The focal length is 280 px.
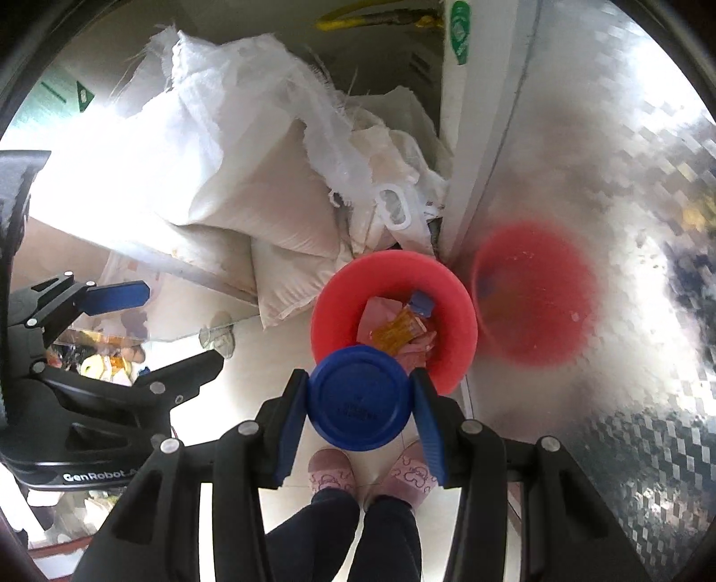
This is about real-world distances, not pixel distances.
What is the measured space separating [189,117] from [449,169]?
9.80 inches

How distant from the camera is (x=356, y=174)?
29.2 centimetres

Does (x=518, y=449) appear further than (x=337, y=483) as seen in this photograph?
No

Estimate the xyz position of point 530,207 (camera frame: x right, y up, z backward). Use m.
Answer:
(0.105, 0.060, -0.137)

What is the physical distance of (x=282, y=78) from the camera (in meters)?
0.161

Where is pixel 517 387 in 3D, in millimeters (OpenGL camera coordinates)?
(155, -82, -228)

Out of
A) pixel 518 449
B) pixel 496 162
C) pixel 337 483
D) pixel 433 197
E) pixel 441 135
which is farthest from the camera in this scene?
pixel 337 483

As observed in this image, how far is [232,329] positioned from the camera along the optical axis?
2.123 feet

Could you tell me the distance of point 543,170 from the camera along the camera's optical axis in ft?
0.357

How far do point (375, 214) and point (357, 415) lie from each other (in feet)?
1.096

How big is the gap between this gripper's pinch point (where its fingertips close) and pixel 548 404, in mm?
152

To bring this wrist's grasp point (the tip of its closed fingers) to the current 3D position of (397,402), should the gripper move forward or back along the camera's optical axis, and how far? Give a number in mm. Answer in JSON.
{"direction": "back", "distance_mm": 30}

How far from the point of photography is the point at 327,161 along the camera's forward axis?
272 mm

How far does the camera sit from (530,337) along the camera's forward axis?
0.186 metres

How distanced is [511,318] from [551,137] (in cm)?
16.8

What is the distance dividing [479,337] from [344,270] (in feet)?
0.667

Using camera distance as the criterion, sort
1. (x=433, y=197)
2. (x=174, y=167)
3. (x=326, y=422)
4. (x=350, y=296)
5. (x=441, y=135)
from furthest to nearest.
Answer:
1. (x=350, y=296)
2. (x=433, y=197)
3. (x=441, y=135)
4. (x=174, y=167)
5. (x=326, y=422)

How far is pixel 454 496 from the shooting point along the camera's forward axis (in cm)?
47.7

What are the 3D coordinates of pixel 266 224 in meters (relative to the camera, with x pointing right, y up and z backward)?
(-0.124, 0.106, -0.333)

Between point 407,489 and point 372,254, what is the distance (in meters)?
0.465

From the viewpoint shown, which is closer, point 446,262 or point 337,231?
point 446,262

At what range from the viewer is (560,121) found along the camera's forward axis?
75 millimetres

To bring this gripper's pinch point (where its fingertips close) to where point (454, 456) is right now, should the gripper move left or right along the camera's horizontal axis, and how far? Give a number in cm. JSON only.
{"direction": "right", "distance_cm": 2.5}

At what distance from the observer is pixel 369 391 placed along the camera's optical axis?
0.100 metres

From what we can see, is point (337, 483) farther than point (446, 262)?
Yes

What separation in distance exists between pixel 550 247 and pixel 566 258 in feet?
0.055

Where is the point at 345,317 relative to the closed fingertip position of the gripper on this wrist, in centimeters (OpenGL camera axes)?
(-2.6, 1.6, -33.3)
